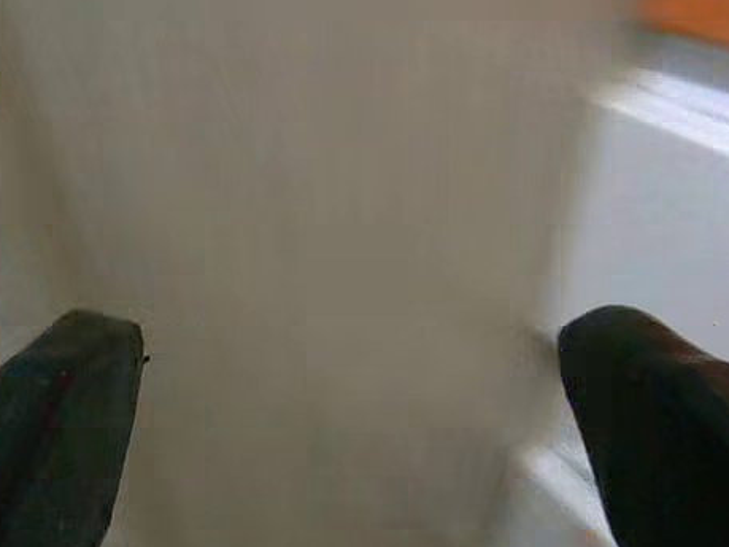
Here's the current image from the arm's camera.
Prompt: At what distance from the camera does the beige upright panel at 308,267 appear in cm?
Response: Approximately 25.2 centimeters.

Prompt: What depth would a depth sensor at the camera report for the spot at pixel 167,129 in cm?
Response: Approximately 18.4 centimeters.

Prompt: please estimate depth for the spot at pixel 399,162
Give it in cm.
Response: Approximately 25.6 centimeters.

